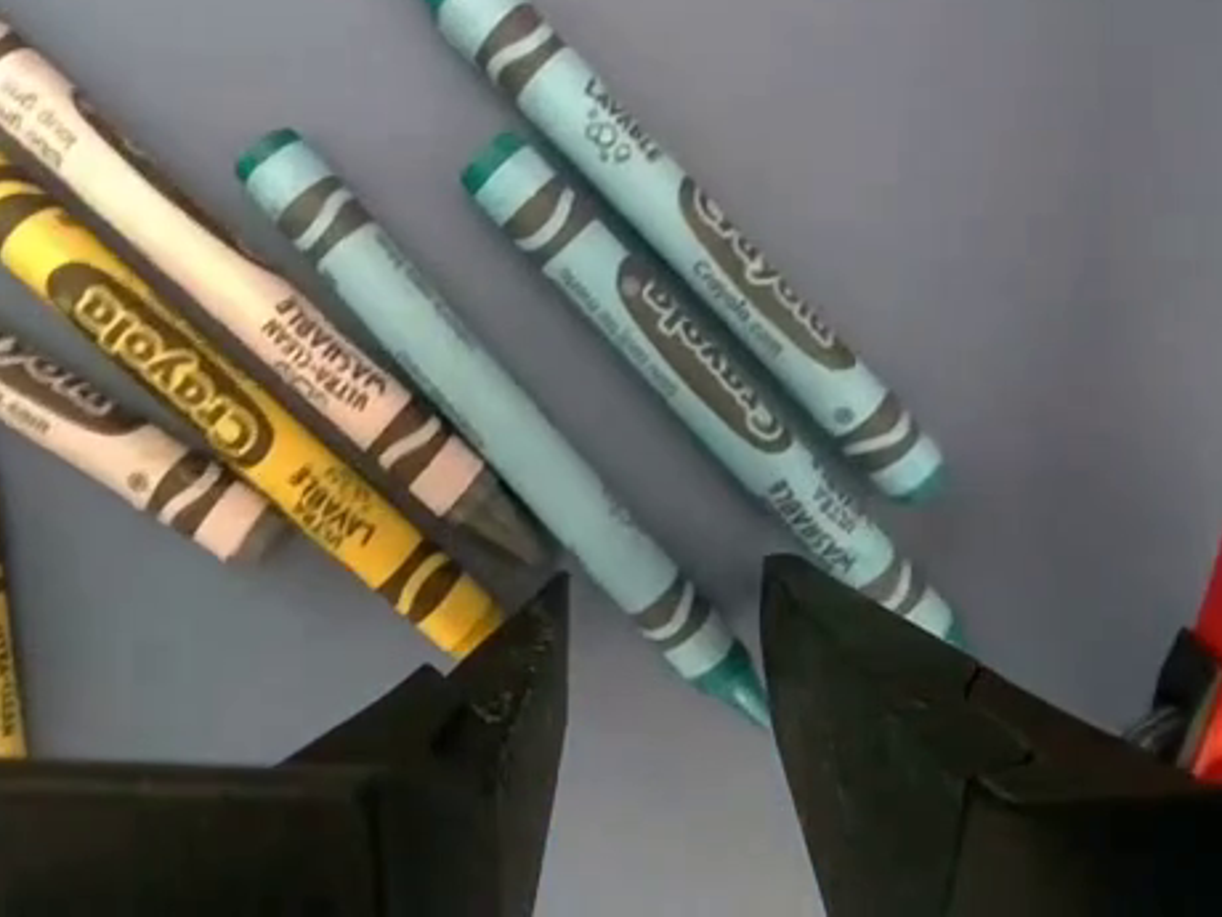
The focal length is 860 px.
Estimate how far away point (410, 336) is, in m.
0.096
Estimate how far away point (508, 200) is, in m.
0.096
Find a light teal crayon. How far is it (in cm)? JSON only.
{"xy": [301, 195], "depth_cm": 9.4}
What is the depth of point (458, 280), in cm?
10.1
